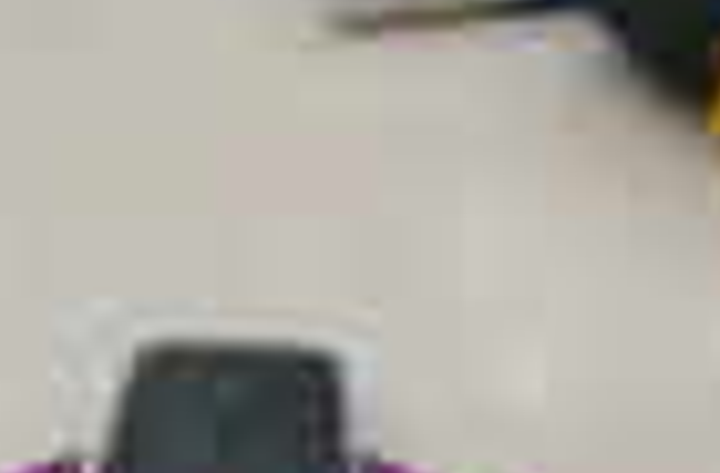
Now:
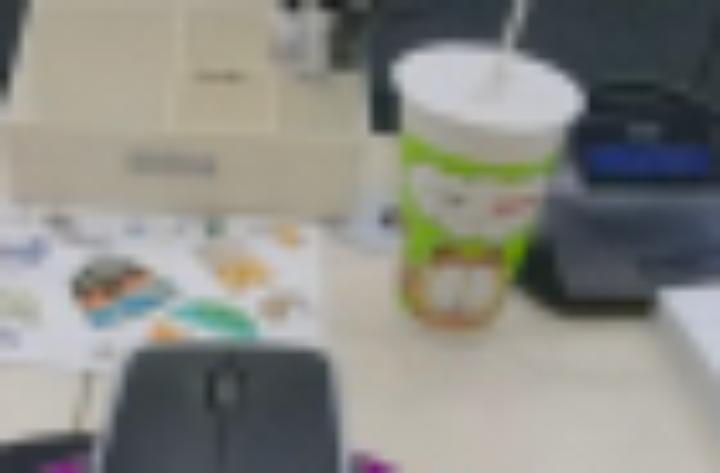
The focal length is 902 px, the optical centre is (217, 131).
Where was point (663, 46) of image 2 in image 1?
out of view
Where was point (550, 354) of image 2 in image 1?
out of view
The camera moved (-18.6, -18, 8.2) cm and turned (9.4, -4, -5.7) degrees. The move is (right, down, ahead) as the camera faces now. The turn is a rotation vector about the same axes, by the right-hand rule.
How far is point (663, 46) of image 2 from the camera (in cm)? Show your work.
In image 1: out of view, so can't triangulate
Depth by eye: about 188.6 cm
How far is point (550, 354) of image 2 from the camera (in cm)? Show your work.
In image 1: out of view, so can't triangulate
Depth by eye: about 44.4 cm
